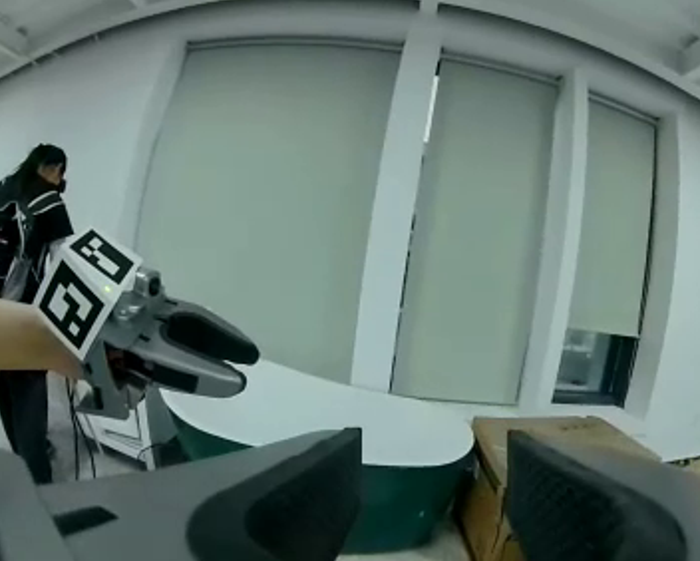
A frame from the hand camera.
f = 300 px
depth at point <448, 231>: 5.1 ft
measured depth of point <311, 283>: 5.4 ft
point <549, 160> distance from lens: 4.7 ft
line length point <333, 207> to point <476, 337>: 3.5 ft
